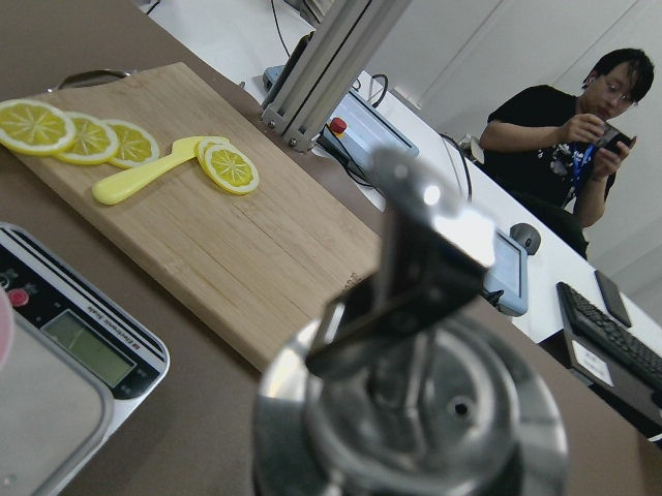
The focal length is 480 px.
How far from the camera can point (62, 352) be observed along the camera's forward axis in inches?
10.08

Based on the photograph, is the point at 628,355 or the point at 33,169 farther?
the point at 628,355

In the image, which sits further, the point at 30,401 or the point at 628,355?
the point at 628,355

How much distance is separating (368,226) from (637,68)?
1.516 meters

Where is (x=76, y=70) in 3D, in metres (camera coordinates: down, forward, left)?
(-0.167, 0.452, 0.243)

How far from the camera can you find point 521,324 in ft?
2.761

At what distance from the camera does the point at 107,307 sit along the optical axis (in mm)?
304

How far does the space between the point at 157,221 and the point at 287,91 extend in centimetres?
24.9

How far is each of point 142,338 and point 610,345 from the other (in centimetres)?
92.8

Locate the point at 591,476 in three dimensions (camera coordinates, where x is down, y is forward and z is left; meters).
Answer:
(0.252, 0.520, -0.283)

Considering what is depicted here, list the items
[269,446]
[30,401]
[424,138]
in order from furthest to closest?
[424,138] → [30,401] → [269,446]

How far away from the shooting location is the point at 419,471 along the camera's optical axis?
0.508 ft

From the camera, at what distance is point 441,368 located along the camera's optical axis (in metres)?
0.180

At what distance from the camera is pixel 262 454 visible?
0.170 metres

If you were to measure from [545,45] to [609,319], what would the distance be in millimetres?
1490

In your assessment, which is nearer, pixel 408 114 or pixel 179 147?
pixel 179 147

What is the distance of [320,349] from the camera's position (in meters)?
0.164

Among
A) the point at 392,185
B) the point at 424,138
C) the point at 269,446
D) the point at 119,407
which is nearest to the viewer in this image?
the point at 392,185

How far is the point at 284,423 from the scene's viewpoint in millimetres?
175

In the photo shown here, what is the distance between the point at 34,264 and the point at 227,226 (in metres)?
0.154

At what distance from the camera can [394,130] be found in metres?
0.975

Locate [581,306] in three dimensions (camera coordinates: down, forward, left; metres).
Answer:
(0.122, 0.974, -0.509)

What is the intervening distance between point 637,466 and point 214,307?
56.4 centimetres
